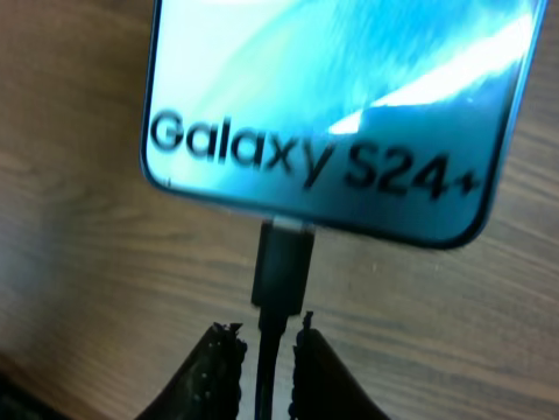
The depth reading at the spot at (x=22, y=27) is 371 millimeters.
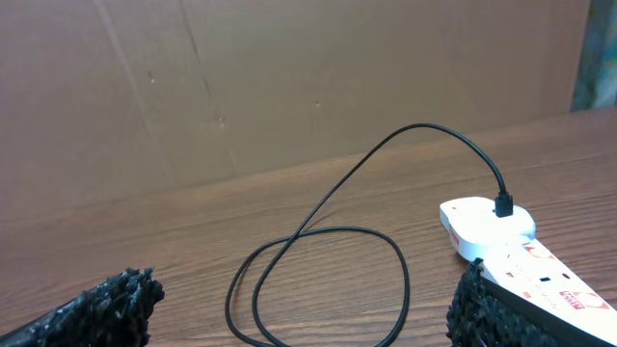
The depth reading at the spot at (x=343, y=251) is 382 millimeters.
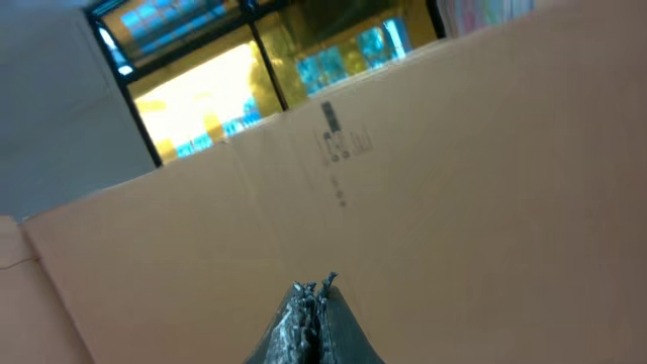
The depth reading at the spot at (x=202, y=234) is 818 millimeters.
